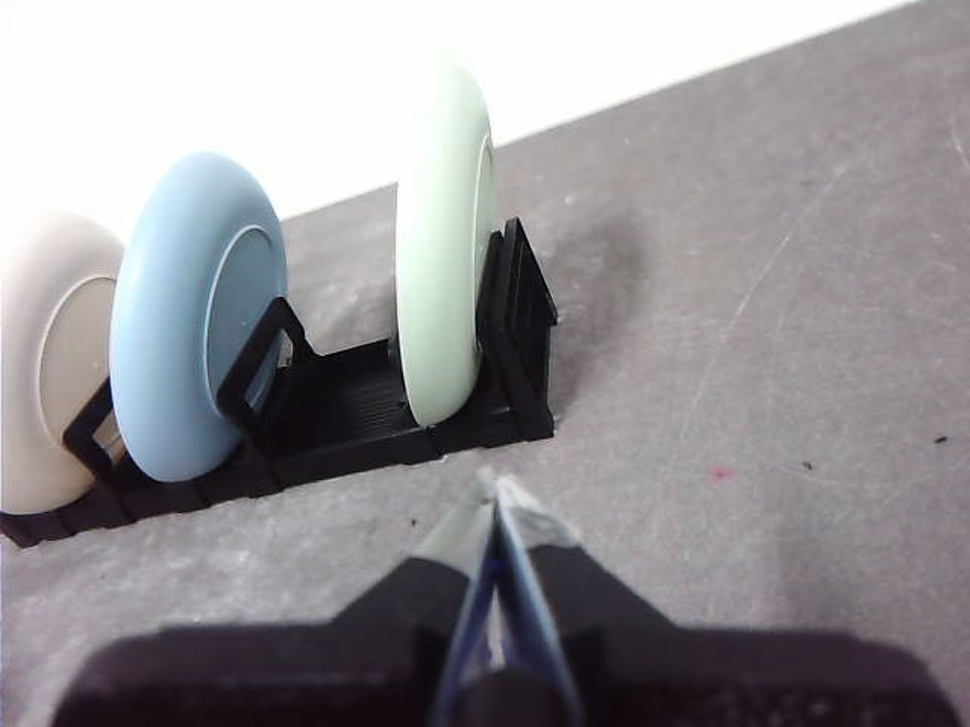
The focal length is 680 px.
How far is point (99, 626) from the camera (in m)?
0.398
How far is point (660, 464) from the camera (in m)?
0.333
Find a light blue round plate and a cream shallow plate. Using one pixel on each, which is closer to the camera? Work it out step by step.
Light blue round plate: at (203, 265), depth ≈ 35.3 cm
Cream shallow plate: at (62, 264), depth ≈ 41.4 cm
Comparison: 35.3 < 41.4
Closer: light blue round plate
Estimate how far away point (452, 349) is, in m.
0.318
